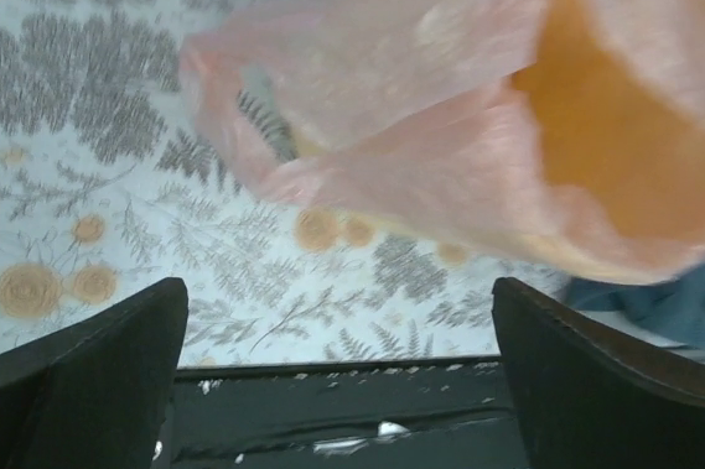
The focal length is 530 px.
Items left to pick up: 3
Would you say the bag located at (x=405, y=74) is left or right of the gripper?
Answer: right
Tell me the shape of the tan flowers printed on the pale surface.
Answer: The tan printed flowers are roughly round.
Could you estimate how far the bag located at (x=405, y=74) is from the camera? Report lengths in millimeters.
Answer: 195 mm
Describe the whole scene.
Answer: A thin, crumpled pink bag with an orange-yellow area showing in its opening lies on a pale surface printed with flowers and leaves. Two dark gripper fingers reach in from the lower corners, and a worn black edge with white chips runs along the bottom. Something dark blue is partly visible at the right.
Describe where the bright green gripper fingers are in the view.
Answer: The gripper fingers are black rather than bright green, and they come in at the lower left and lower right.
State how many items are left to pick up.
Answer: There are 3 items left to pick up.
